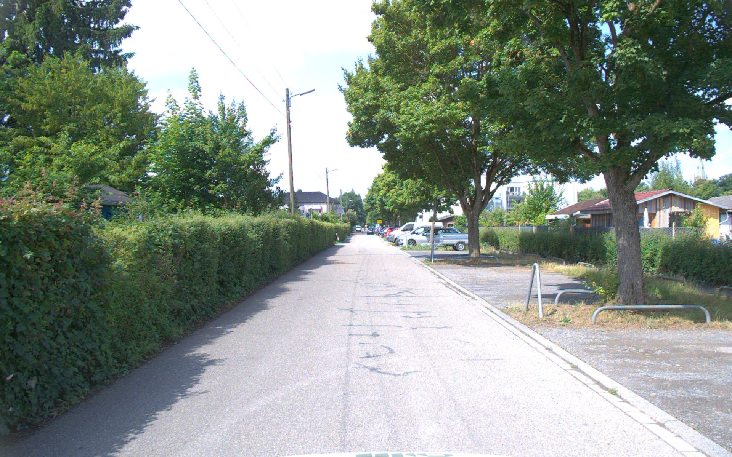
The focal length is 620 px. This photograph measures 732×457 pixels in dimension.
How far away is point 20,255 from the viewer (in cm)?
442

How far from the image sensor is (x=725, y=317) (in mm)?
9896

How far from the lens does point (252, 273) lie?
15.1m

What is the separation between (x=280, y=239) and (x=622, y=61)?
41.5 feet

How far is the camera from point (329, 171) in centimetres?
6590

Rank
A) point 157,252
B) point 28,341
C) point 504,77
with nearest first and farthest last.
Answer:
point 28,341 → point 157,252 → point 504,77

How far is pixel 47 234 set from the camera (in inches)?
199

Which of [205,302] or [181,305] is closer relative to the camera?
[181,305]

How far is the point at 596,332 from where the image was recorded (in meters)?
9.03

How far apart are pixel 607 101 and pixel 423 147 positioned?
15.1 meters

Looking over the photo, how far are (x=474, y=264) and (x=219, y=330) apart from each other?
1627 centimetres

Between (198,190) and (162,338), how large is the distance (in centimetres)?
1581

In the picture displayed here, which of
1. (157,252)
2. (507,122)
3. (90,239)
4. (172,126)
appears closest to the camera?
(90,239)

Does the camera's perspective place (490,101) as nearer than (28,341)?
No

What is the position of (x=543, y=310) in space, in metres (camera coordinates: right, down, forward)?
(2.82, 1.33, 10.08)

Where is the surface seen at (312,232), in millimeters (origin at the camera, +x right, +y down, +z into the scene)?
(-2899, 343, 29746)

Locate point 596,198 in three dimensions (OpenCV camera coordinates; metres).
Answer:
(13.20, -1.45, 36.28)

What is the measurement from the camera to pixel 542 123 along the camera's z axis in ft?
31.9

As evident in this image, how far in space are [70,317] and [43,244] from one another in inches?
34.9

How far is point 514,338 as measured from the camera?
337 inches

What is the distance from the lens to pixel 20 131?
25868mm

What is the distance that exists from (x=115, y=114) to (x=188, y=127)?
9.82ft

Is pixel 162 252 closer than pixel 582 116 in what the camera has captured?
Yes
